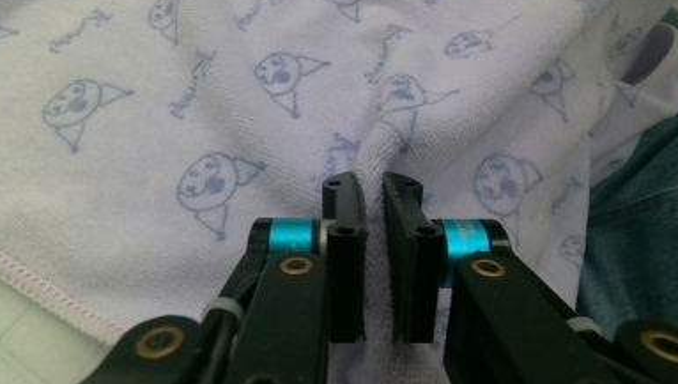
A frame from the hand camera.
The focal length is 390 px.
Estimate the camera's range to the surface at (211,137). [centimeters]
roughly 11.3 cm

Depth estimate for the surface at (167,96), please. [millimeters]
roughly 130 mm

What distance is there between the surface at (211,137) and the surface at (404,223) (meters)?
roughly 0.065 m

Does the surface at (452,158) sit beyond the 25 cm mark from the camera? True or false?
false

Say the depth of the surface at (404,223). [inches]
roughly 3.2 in

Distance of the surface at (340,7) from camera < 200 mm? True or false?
true

